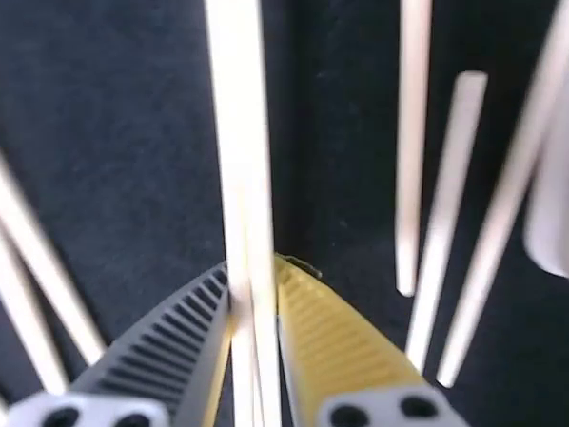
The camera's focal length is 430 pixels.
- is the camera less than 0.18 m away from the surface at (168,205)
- Yes.
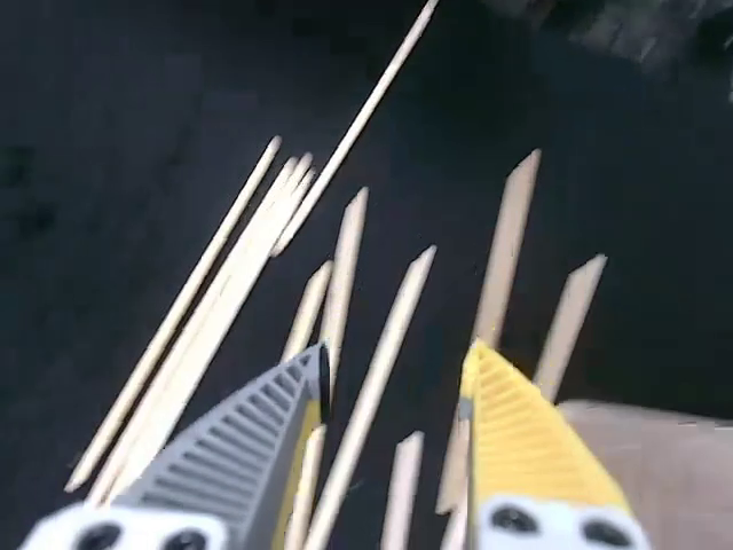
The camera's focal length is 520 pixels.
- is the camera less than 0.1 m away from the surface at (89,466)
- No.
